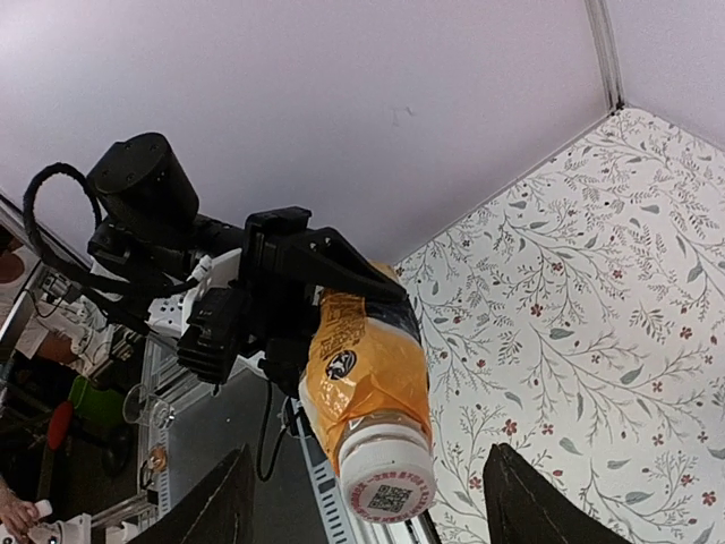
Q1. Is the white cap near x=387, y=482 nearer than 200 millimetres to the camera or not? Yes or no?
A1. yes

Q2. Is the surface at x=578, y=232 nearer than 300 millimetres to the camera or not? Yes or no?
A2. no

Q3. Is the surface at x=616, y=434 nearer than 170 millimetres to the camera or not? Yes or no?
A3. no

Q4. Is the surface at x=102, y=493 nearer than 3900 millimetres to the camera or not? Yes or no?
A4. yes

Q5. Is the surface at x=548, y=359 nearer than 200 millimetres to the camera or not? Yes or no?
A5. no

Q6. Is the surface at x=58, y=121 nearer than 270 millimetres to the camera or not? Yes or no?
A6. no

